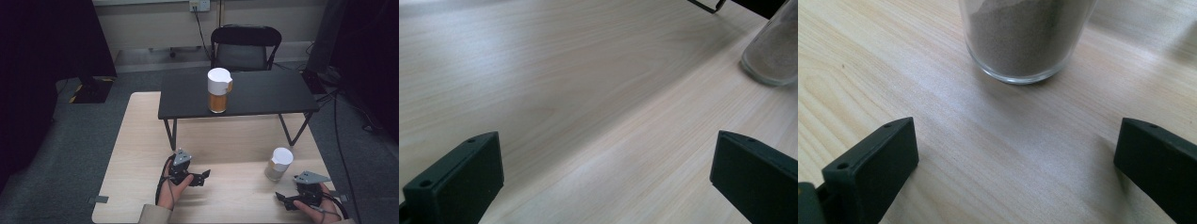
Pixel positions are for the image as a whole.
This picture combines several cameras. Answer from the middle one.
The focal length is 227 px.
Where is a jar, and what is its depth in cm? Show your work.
Location: (777, 47)
Edge pixels: (772, 17), (772, 85)
Size in pixels = 85 − 17 = 68 px
Physical size ≈ 6.3 cm
Distance = focal length × physical size ÷ size in pixels = 227 × 6.3 ÷ 68 = 21.0 cm
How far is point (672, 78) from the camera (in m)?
0.208
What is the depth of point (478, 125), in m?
0.148
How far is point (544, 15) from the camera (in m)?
0.234
